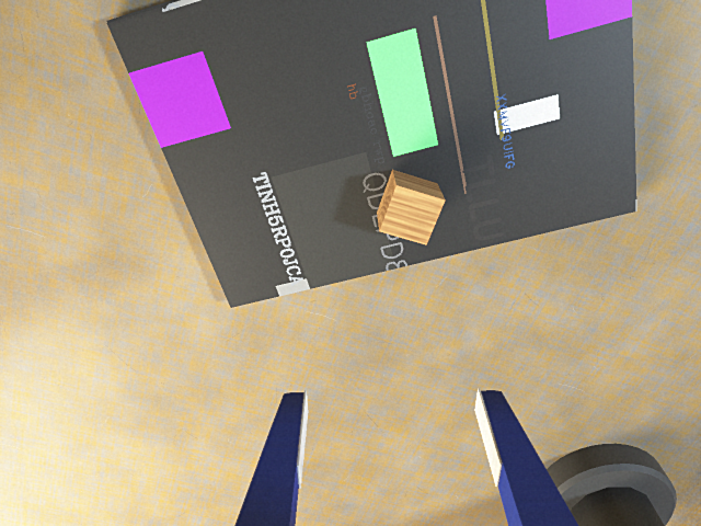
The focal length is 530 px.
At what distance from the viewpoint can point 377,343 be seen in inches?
12.51

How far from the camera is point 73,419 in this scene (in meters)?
0.343

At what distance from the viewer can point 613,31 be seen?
9.08 inches

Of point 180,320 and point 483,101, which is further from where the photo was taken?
point 180,320

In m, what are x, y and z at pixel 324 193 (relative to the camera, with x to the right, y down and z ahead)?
(-0.013, -0.034, 0.264)

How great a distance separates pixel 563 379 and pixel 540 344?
32 millimetres

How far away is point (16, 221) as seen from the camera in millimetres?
281

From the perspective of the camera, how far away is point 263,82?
240 mm

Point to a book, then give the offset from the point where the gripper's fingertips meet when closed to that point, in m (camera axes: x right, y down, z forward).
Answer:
[370,102], offset (-0.002, -0.112, 0.093)

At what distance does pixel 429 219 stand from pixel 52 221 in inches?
7.75

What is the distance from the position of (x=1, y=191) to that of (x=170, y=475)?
212mm

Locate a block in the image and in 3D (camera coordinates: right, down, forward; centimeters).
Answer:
[410,207], at (2.7, -2.5, 24.2)

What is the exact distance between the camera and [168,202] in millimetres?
276

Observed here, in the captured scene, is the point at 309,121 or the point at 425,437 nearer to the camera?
the point at 309,121

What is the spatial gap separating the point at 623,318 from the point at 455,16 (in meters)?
0.197

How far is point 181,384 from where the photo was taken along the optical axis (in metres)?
0.331

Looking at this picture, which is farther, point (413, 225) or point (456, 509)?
point (456, 509)

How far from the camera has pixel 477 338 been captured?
31.6cm

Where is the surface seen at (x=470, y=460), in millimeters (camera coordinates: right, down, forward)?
(81, 134, 362)
